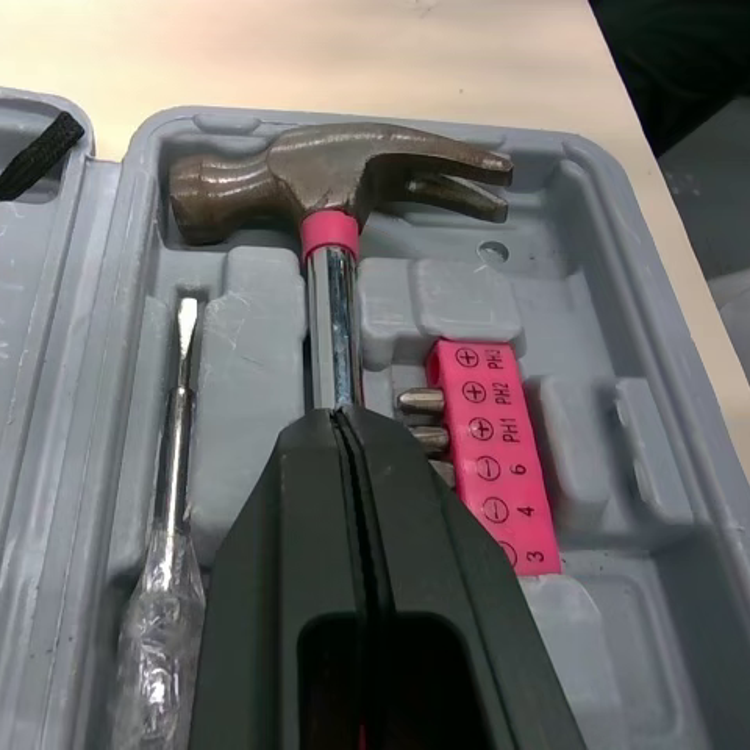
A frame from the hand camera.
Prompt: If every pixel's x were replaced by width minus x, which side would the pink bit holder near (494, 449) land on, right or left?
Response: Left.

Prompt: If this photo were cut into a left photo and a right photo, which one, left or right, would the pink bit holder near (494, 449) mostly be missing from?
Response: Left.

